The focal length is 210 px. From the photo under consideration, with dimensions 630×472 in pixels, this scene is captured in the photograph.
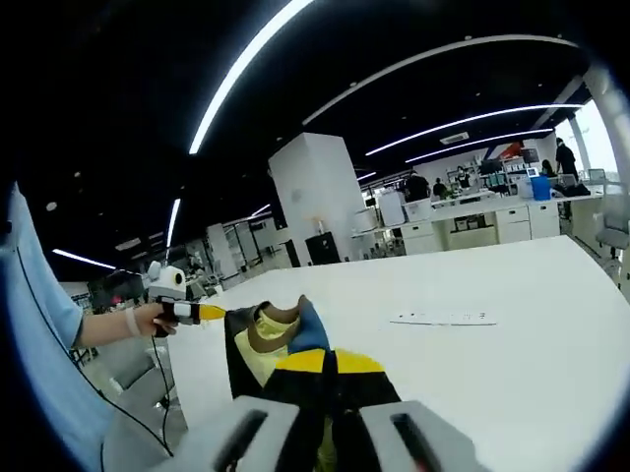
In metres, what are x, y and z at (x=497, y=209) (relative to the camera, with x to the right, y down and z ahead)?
(1.732, -0.424, 1.525)

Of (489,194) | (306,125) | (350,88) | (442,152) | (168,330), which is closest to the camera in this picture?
(168,330)

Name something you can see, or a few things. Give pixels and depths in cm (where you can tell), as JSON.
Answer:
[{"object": "template", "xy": [443, 318], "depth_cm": 44.5}, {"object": "white pillar", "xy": [320, 197], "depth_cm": 300.1}, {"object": "table", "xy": [532, 324]}, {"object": "garment", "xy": [264, 339]}]

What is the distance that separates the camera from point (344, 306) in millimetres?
719

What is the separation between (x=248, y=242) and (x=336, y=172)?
3562mm

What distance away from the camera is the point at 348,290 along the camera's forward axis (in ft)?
2.799

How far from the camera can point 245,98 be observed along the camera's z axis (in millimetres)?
1810

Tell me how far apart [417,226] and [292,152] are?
2282 mm

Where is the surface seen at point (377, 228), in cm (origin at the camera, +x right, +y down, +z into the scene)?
(68.1, -30.5, 264.1)

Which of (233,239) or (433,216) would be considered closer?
(433,216)

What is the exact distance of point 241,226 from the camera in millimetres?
5569

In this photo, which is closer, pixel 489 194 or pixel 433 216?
pixel 433 216

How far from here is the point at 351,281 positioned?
0.946 metres

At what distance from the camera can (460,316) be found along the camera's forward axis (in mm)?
420

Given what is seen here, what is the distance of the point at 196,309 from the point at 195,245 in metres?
6.143

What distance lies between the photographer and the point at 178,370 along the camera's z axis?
50.5cm

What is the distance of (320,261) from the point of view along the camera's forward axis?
9.640 ft

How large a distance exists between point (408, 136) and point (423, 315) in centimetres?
496.0
